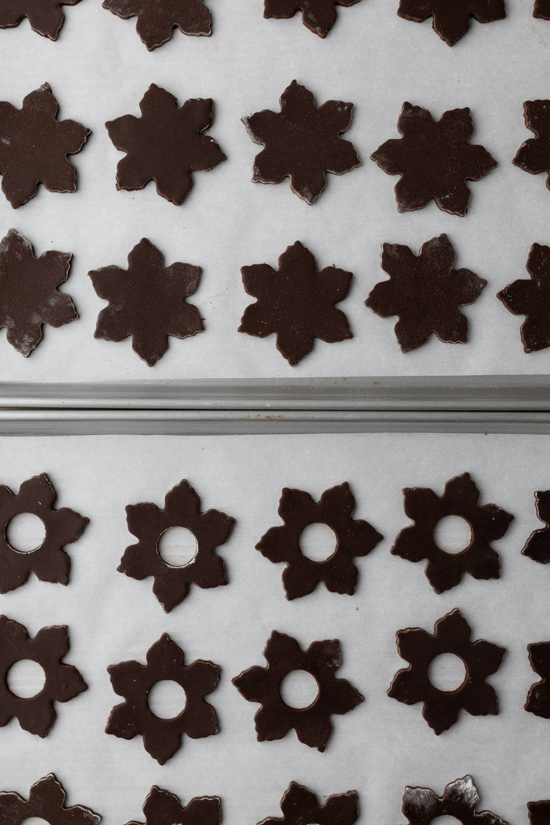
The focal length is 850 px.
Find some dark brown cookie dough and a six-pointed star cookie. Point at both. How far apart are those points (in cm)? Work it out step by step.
Dark brown cookie dough: at (271, 684), depth: about 46.6 cm
Six-pointed star cookie: at (147, 302), depth: about 46.6 cm
Offset across the image: about 22.2 cm
Depth offset = 46.6 - 46.6 = 0.0 cm
Straight-line distance = sqrt(offset across the image^2 + depth offset^2) = sqrt(22.2^2 + 0.0^2) = 22.2 cm
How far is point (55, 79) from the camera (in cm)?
47.2
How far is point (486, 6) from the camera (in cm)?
46.1
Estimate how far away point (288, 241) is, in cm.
46.8
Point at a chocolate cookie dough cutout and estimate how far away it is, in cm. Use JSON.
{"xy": [150, 538], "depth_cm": 46.9}
